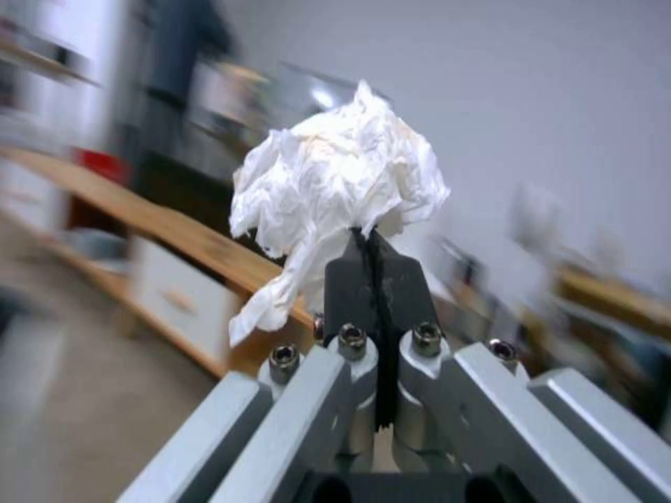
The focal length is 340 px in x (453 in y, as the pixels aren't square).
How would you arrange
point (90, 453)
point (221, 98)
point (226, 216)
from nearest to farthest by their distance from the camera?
point (90, 453) → point (226, 216) → point (221, 98)

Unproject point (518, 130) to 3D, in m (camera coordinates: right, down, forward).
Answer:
(1.739, -0.860, 3.258)

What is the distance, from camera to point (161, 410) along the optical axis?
42.24 inches

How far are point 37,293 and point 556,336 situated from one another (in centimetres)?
314.9

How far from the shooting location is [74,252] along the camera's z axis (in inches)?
53.78

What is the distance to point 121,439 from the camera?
0.925 meters

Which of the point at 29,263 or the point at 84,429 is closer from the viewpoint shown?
the point at 84,429

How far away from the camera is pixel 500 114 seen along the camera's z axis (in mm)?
3295

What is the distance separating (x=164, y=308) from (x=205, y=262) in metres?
0.217

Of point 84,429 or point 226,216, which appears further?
point 226,216

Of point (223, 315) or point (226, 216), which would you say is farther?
point (226, 216)

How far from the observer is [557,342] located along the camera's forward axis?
254.4 cm

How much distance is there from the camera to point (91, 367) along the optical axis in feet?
3.741

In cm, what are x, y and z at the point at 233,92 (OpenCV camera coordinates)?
(-84.0, -96.2, 275.6)

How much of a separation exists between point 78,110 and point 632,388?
15.987ft

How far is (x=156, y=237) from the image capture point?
1155mm

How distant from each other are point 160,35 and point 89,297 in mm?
1285

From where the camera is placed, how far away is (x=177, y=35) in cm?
213.3

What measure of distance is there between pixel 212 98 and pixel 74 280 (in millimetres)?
1605

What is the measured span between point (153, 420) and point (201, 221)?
651 mm

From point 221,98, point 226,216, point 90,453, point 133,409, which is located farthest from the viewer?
point 221,98

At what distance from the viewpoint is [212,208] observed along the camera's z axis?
143.9cm

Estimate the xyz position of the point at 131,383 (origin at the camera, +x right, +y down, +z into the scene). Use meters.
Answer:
(-0.692, 0.335, 1.137)
